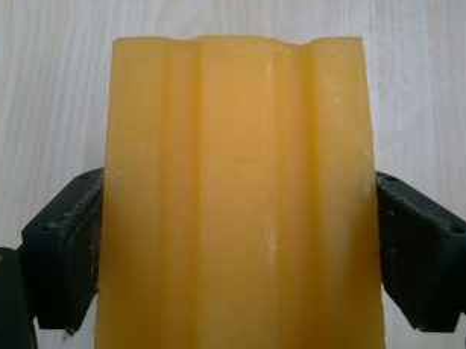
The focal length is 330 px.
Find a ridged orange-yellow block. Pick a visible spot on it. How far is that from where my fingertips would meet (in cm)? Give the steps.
Where the fingertips would meet: pixel (231, 189), depth ≈ 11.4 cm
Ridged orange-yellow block: pixel (240, 267), depth ≈ 7.5 cm
Ahead = object depth − fingertip depth = 7.5 − 11.4 = -3.9 cm
Right of the fingertips ≈ -0.1 cm
Down from the fingertips ≈ 1.5 cm
Distance = √(ahead² + right² + down²) = √((-3.9)² + (-0.1)² + 1.5²) = 4.2 cm
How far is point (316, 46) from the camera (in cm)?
8.4
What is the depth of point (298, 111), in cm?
8.1
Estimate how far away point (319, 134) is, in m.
0.08
